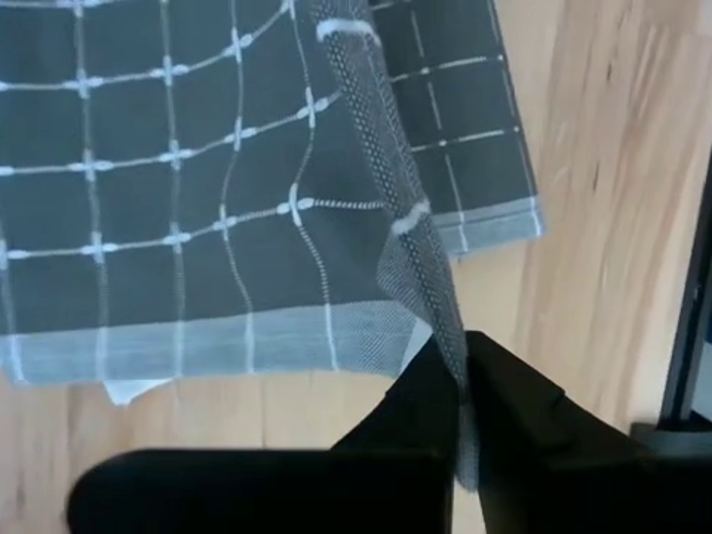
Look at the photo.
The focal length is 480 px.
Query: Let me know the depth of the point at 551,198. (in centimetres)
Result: 24.9 cm
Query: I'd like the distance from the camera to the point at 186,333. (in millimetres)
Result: 241 mm
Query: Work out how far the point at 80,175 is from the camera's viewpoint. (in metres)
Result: 0.228 m
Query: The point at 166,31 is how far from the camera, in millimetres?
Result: 222 mm
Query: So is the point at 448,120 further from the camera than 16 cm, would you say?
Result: Yes
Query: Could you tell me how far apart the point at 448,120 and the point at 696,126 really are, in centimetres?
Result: 14.3 cm
